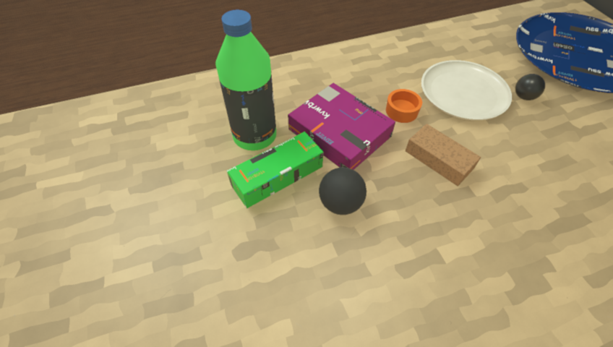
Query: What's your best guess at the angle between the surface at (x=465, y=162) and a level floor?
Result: Approximately 0 deg.
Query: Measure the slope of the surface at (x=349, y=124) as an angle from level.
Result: Approximately 0 deg.
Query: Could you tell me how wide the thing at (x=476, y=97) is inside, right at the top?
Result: Approximately 13 cm.
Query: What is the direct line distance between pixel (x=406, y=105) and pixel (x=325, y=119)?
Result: Approximately 14 cm.
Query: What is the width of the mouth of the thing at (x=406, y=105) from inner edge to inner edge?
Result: Approximately 4 cm.
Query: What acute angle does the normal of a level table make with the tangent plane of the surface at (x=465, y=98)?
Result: Approximately 90 deg.
